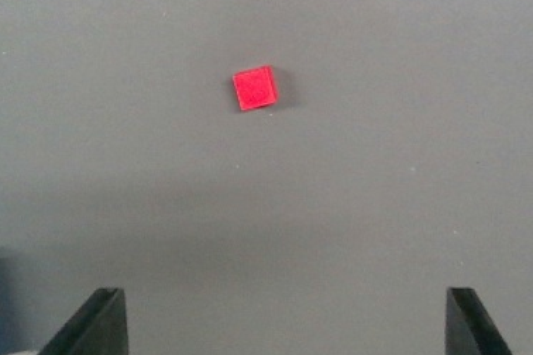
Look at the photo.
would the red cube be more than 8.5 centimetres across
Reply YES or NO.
NO

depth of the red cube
56.7 centimetres

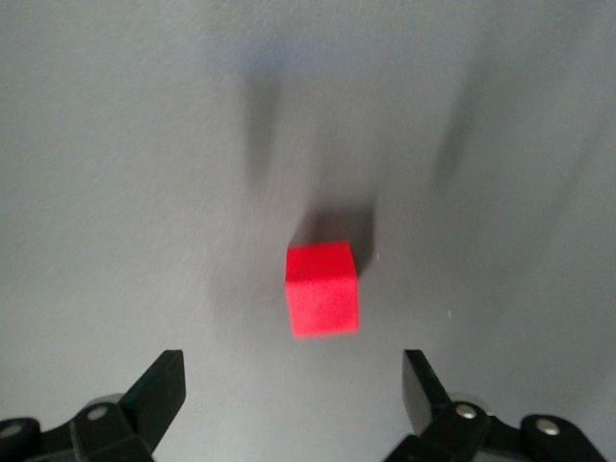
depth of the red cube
17.5 centimetres

